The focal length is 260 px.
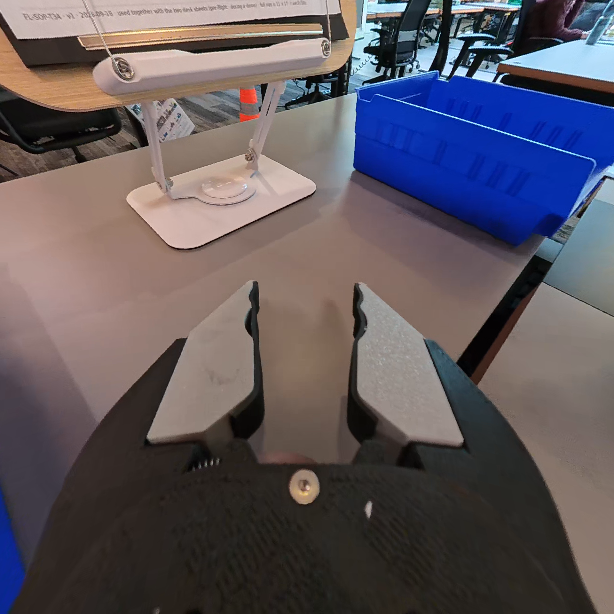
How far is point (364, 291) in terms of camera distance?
0.401 feet

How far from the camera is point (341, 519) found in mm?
45

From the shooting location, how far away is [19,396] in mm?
185

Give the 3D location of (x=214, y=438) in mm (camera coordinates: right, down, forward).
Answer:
(-23, 32, 64)

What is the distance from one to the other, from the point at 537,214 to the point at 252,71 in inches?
12.42

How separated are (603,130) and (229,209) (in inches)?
19.55

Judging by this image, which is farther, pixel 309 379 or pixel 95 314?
pixel 95 314

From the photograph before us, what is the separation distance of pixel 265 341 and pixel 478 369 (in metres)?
0.178

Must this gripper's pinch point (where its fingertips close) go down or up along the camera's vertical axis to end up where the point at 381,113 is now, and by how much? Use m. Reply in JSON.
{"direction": "up", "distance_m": 0.238}

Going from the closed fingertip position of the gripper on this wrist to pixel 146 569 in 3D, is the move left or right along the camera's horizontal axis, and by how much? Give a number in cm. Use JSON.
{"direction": "left", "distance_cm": 2.5}

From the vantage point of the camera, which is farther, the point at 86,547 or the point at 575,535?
the point at 575,535

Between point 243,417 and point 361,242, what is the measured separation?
27.4cm

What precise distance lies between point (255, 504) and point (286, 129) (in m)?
0.627

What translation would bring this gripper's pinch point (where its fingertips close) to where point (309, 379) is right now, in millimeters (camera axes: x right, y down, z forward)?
(2, 71, 47)

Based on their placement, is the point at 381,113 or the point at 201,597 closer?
the point at 201,597

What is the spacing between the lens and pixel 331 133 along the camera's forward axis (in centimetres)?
51.8

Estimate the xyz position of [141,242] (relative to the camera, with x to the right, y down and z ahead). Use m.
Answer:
(-0.189, -0.074, 0.295)

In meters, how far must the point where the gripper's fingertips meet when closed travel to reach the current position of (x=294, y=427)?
0.102

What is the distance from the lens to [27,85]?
0.161m

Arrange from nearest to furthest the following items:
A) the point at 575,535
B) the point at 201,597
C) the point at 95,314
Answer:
1. the point at 201,597
2. the point at 575,535
3. the point at 95,314

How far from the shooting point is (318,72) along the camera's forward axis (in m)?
0.278

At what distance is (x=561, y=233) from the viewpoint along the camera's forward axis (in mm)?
339

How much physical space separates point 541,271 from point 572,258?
4.4 centimetres

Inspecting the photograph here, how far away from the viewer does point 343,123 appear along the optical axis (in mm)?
555

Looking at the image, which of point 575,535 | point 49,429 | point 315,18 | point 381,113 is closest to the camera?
point 575,535

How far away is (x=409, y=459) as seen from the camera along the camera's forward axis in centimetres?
6.3

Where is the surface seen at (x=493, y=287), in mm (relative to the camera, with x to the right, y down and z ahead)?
(194, -21, 269)
